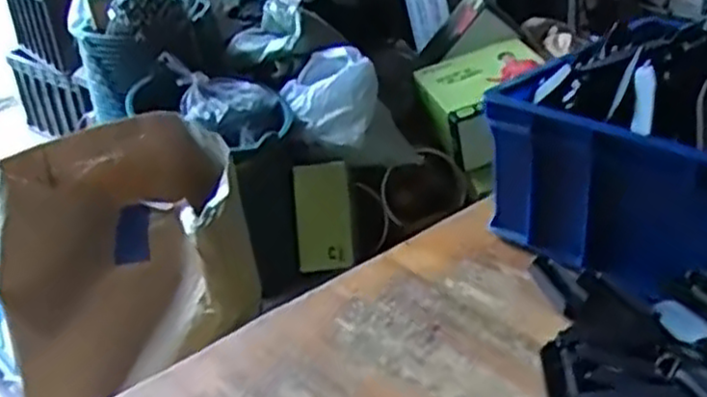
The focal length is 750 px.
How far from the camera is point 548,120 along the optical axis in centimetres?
55.1

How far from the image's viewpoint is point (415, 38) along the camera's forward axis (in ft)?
6.967

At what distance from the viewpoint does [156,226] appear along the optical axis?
109.1 centimetres

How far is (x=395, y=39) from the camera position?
1.797 m

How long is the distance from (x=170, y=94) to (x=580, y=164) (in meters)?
1.117

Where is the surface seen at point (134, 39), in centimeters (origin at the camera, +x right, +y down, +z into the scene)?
(-43.6, -31.7, 149.1)

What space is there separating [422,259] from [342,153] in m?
0.819

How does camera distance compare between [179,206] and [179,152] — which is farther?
[179,152]

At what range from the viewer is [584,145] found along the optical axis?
0.540 meters

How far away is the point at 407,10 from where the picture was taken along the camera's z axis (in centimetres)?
216.3

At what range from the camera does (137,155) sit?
3.945 feet

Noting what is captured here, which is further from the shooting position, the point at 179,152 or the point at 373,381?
the point at 179,152

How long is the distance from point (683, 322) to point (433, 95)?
107.7 cm

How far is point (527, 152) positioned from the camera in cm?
57.9

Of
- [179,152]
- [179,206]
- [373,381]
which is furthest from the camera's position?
[179,152]

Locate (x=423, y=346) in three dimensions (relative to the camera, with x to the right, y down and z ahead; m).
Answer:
(0.049, 0.103, 0.522)

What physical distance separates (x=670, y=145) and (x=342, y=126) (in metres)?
0.937

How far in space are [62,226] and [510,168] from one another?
0.841m

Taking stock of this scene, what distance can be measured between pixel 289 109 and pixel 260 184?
0.193 m

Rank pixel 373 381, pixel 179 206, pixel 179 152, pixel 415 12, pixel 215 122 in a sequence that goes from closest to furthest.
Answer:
1. pixel 373 381
2. pixel 179 206
3. pixel 179 152
4. pixel 215 122
5. pixel 415 12

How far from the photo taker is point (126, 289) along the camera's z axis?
1.096 m

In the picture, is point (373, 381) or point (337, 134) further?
point (337, 134)

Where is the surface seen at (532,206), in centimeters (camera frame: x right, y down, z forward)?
(14.1, 0.6, 59.3)
